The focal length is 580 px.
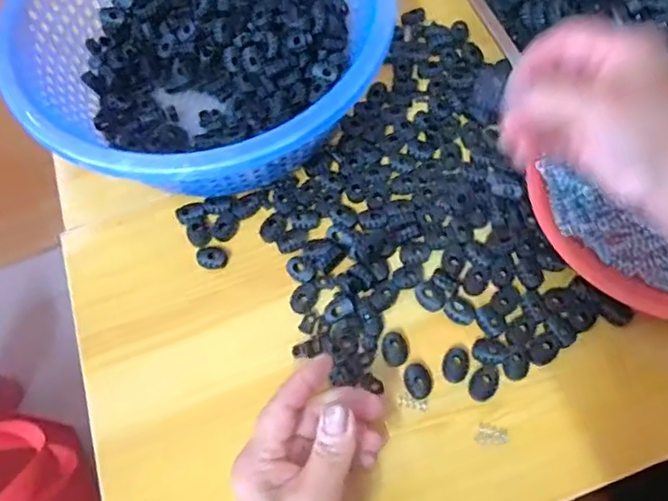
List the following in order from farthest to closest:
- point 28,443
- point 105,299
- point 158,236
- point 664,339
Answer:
point 28,443, point 158,236, point 105,299, point 664,339

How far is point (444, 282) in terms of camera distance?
0.412 meters

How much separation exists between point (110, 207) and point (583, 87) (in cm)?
35.5

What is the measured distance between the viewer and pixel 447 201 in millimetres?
435

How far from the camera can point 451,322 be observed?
401 millimetres

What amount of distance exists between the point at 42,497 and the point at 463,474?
0.470 metres

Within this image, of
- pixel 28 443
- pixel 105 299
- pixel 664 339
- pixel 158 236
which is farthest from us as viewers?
pixel 28 443

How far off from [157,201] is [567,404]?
0.355m

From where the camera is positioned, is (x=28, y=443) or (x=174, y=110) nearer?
(x=174, y=110)

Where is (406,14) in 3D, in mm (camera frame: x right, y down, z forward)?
(66, -214, 514)

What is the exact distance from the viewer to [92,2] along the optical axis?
0.474 metres

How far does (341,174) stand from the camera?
1.478ft

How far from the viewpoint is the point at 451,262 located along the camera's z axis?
41.7 centimetres

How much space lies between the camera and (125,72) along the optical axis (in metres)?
0.480

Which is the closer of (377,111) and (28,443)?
(377,111)

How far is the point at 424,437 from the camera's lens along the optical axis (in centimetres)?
37.9

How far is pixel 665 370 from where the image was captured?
1.210 ft

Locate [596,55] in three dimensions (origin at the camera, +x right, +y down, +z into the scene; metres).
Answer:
(0.139, -0.103, 0.301)

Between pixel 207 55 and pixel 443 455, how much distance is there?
35.7 cm

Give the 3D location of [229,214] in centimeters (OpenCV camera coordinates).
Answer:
(-7.9, -2.8, 44.1)

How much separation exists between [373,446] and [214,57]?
0.334 m

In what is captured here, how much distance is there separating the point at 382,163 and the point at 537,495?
250mm

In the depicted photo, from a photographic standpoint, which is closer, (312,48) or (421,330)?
(421,330)
